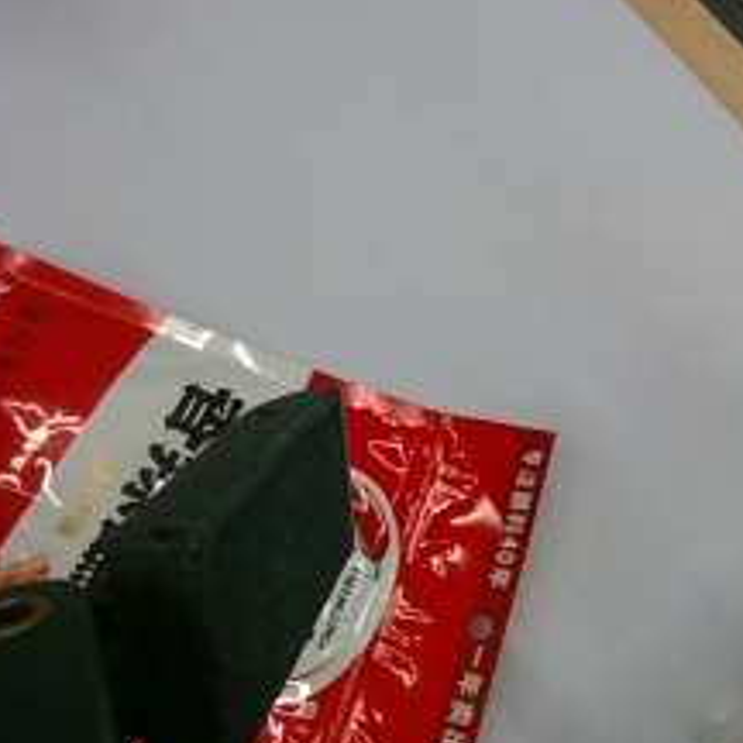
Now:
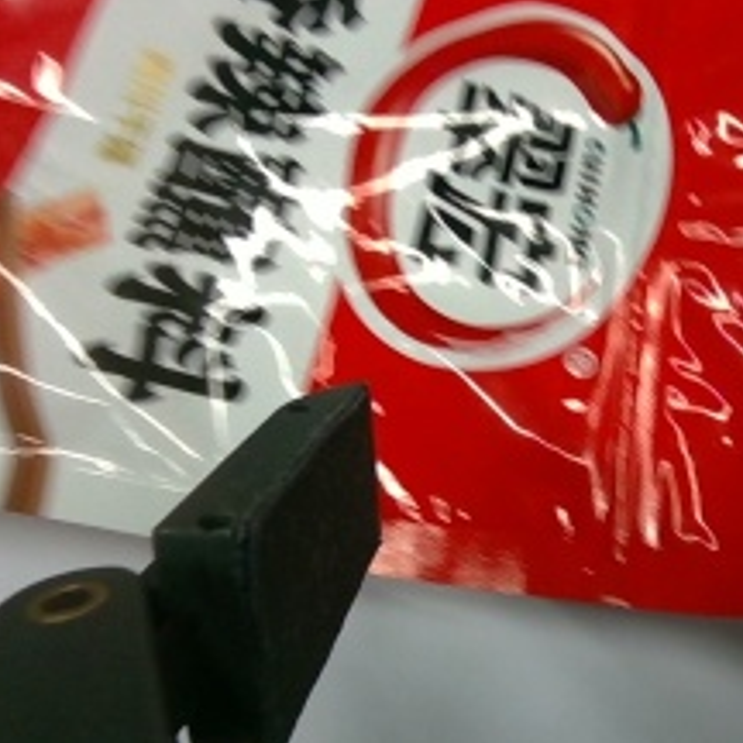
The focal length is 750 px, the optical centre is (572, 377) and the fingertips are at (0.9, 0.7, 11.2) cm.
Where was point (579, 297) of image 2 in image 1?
[319, 670]
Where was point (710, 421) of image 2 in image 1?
out of view
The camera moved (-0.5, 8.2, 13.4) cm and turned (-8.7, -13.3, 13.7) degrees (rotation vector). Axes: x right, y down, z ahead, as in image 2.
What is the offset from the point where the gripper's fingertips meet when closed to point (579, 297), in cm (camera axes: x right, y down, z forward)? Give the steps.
In image 1: (319, 670)
Lens distortion: small
Without the rotation = (319, 670) rotated by (8.7, 13.3, -13.7) degrees = (564, 564)
Shift in y = 564 − 297 = 267 px
Pixels from centre = 564 − 377 = 187 px
Depth = (focal length × move down − pixels from centre × move ahead) ÷ shift = (750 × 8.2 − 187 × 13.4) ÷ 267 = (6150 − 2505.8) ÷ 267 = 3644.2 ÷ 267 = 13.6 cm
Right of the camera = (x − centre x) × depth ÷ focal length = (579 − 572) × 13.6 ÷ 750 = 0.1 cm
Down from the camera = (y − centre y) × depth ÷ focal length = (297 − 377) × 13.6 ÷ 750 = -1.5 cm
Offset = (right, down, depth) − fingertips = (0.1, -1.5, 13.6) − (0.9, 0.7, 11.2) = (-0.8, -2.2, 2.4) cm
If I closed now, would that point be between the fingertips? no
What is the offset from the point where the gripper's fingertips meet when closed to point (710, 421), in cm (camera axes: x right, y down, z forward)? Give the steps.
In image 1: out of view, so can't triangulate
Estimated depth ≈ 11.9 cm
Right of the camera = (x − centre x) × depth ÷ focal length = (710 − 572) × 11.9 ÷ 750 = 2.2 cm
Down from the camera = (y − centre y) × depth ÷ focal length = (421 − 377) × 11.9 ÷ 750 = 0.7 cm
Offset = (right, down, depth) − fingertips = (2.2, 0.7, 11.9) − (0.9, 0.7, 11.2) = (1.3, 0.0, 0.7) cm
If I closed now, would that point be between the fingertips? maybe
